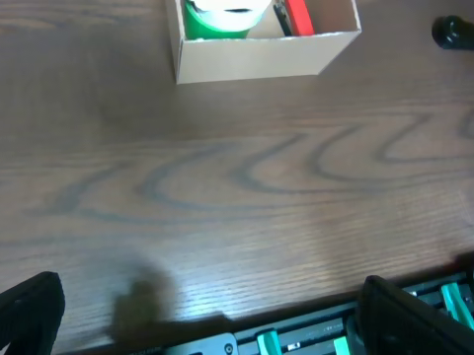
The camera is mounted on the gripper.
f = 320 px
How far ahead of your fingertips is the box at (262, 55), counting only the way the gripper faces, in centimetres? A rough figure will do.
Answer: About 30 cm, forward only.
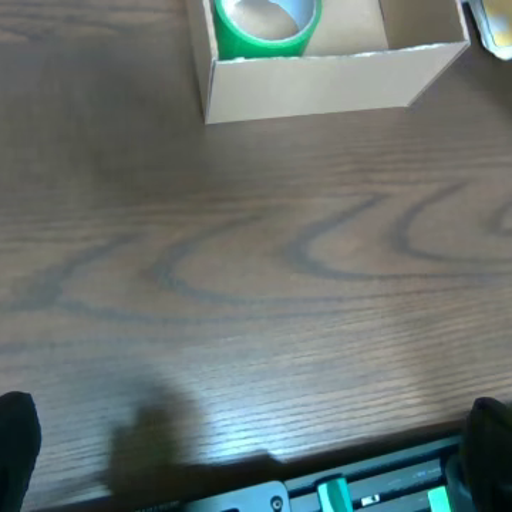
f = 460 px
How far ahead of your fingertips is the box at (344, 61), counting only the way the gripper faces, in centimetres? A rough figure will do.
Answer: About 28 cm, forward only.
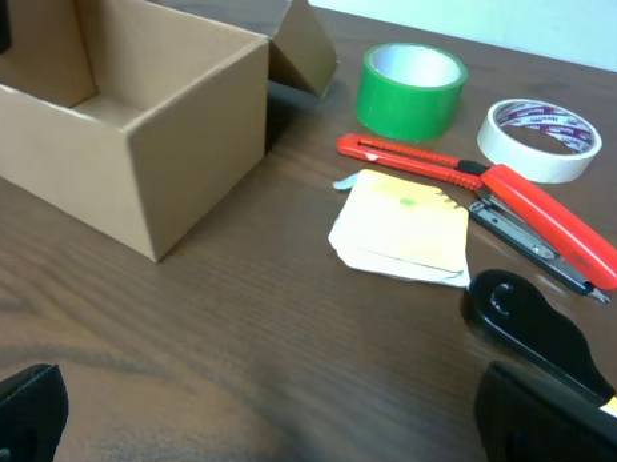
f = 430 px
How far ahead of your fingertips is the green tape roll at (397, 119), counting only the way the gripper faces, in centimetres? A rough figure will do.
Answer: About 30 cm, forward only.
